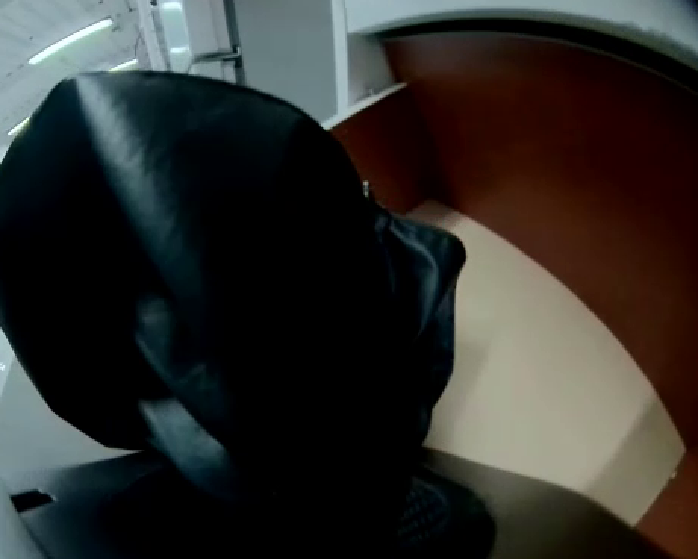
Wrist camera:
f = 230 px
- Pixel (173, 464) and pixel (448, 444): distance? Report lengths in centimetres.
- 13.5 cm
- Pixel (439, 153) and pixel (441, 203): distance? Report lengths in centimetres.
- 4.6 cm
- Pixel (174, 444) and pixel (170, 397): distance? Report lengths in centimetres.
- 1.9 cm
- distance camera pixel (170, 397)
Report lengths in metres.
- 0.057 m
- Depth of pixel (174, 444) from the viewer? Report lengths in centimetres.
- 5.3 cm
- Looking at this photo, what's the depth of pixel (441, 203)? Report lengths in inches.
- 7.7 in
